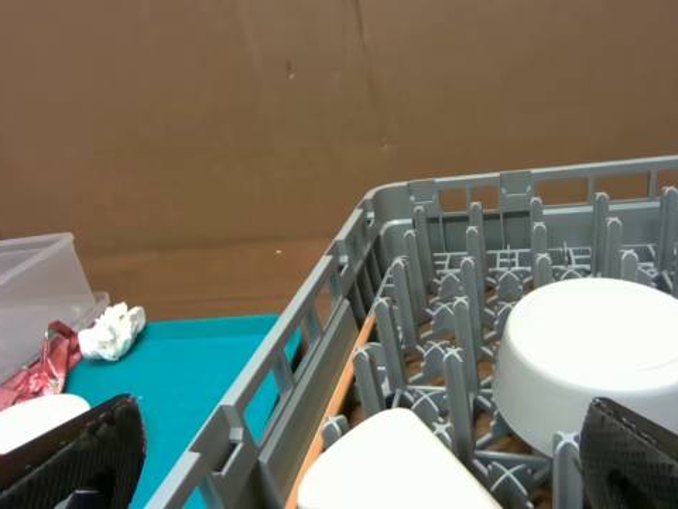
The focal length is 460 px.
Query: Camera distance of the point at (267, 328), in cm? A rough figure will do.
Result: 47 cm
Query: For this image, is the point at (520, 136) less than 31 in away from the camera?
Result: yep
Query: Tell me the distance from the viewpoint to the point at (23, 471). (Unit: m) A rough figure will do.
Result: 0.07 m
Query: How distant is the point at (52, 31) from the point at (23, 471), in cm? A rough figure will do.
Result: 77 cm
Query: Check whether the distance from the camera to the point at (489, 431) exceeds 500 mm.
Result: nope
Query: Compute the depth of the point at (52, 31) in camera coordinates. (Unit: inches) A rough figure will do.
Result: 26 in
